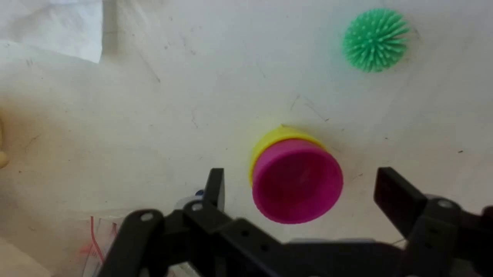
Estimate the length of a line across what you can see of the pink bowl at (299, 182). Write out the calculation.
Real size ≈ 5.7 cm
Edges: (257, 208), (324, 147)
Apparent size = √((324 - 257)² + (208 - 147)²) = 91 px
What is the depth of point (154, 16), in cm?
17.8
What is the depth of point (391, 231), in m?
0.276
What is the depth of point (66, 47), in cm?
17.5
